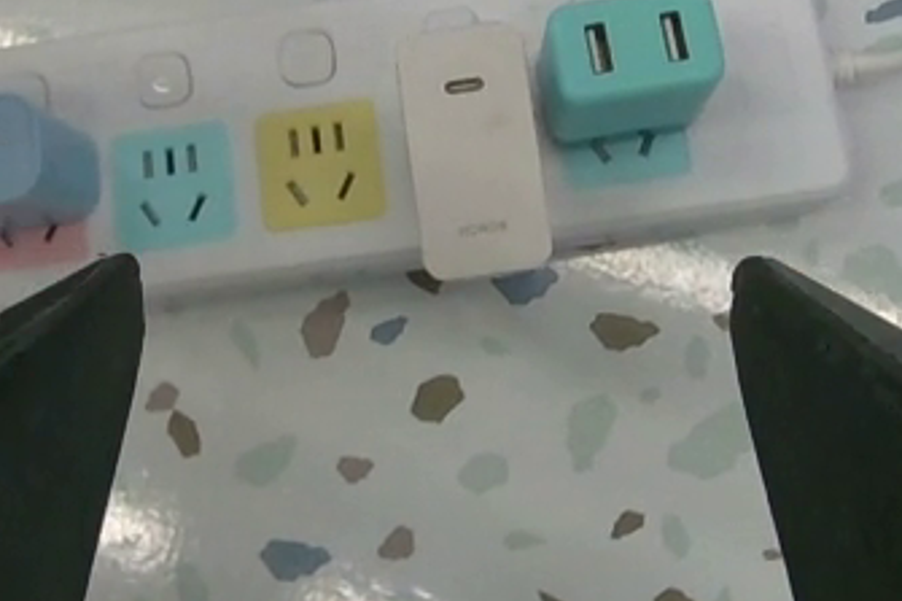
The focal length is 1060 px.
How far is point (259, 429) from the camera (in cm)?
30.9
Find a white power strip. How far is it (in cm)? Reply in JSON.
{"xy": [760, 154], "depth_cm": 28.7}
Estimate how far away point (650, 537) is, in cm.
29.6
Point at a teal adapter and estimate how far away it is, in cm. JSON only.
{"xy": [634, 60], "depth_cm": 24.8}
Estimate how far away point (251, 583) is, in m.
0.300
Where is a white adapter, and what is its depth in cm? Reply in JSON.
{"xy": [467, 106], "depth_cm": 23.4}
